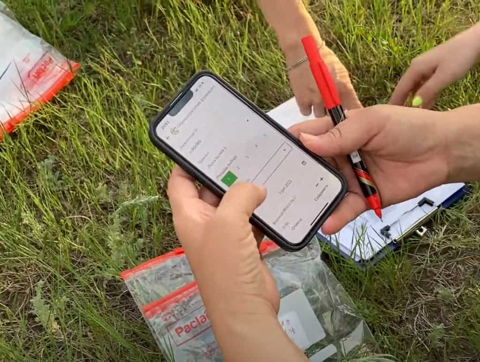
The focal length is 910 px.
- Checking: how far is the red pen cap from my camera right now? (in metres)
- 0.71 meters
- longest dimension the red pen cap
(in metres)
- 0.06 meters
- Report the longest visible dimension of the smartphone. (in metres)
- 0.15 meters
